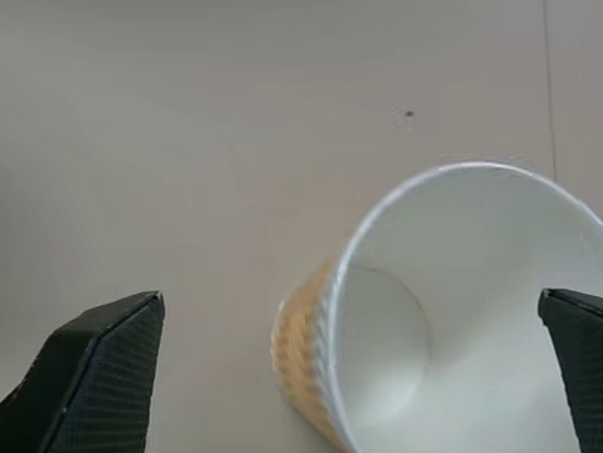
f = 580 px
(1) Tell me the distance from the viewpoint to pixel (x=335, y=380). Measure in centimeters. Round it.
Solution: 12 centimeters or so.
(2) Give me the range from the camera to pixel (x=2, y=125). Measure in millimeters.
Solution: The depth is 176 millimeters.
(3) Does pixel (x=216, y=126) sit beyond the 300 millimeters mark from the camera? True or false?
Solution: False
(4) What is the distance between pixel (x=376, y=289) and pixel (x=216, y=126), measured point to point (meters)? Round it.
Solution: roughly 0.08 meters
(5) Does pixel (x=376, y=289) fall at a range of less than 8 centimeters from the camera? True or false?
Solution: False
